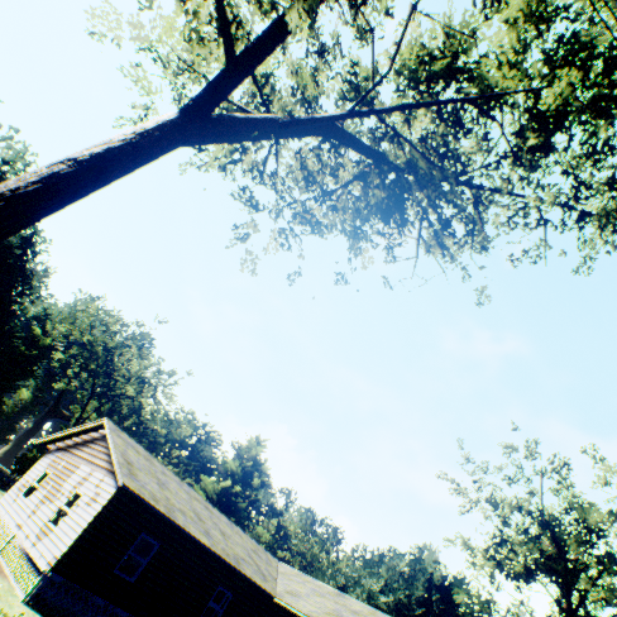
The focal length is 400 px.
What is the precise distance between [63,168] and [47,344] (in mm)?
82989

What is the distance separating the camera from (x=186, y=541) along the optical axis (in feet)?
55.9

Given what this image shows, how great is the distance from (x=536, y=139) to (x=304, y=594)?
22.2 metres

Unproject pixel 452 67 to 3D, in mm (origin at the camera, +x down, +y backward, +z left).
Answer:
(-6237, -11103, -3792)

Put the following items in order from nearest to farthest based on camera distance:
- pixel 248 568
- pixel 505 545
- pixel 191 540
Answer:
pixel 191 540 < pixel 248 568 < pixel 505 545

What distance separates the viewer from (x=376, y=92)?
11575mm

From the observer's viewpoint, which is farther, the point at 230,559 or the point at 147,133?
the point at 230,559

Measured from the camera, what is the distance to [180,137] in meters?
6.73

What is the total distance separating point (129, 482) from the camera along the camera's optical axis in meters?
14.9

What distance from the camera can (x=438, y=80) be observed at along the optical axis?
37.6ft

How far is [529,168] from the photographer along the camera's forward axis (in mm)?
11666

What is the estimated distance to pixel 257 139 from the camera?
27.3ft

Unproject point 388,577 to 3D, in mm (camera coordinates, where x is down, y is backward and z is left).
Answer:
(42390, -59616, -12704)

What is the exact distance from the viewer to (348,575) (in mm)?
60347

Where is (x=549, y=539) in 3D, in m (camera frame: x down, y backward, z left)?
(15.60, -25.42, -16.27)

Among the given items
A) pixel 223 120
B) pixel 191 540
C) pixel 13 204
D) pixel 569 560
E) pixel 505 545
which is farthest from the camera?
pixel 505 545

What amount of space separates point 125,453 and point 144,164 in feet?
50.3

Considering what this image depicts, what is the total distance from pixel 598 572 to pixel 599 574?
0.47ft

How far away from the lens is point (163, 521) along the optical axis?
16497mm

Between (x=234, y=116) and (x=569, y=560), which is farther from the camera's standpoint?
(x=569, y=560)

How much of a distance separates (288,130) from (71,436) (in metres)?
21.3

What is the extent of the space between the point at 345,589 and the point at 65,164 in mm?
72066

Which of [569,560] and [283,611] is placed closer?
[283,611]
